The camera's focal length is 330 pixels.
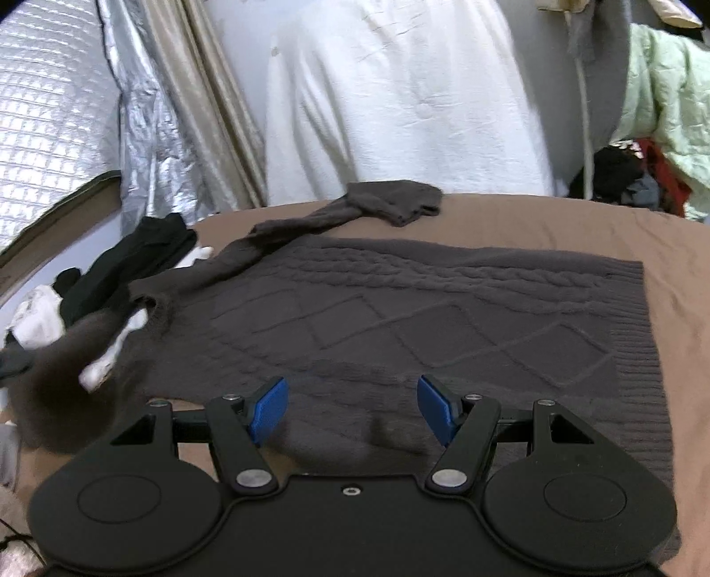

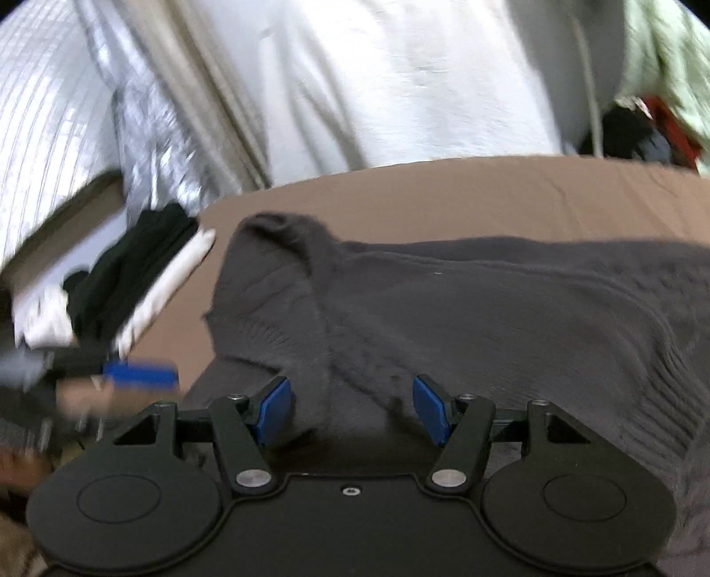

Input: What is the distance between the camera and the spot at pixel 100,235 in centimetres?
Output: About 107.9cm
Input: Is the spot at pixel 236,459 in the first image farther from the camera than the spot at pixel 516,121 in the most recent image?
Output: No
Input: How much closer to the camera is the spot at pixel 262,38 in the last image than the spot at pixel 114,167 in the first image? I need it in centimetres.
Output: 23.3cm
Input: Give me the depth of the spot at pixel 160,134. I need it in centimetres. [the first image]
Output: About 111.6cm
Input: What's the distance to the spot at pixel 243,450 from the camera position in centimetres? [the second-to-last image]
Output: About 6.8cm
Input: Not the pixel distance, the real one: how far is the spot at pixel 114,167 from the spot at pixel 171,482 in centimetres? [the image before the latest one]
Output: About 149.9cm
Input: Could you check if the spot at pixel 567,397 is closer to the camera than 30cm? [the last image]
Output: Yes
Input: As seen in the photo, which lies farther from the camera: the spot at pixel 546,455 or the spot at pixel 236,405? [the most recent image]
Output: The spot at pixel 236,405
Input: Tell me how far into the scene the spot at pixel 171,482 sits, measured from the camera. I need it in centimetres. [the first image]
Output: About 5.2cm
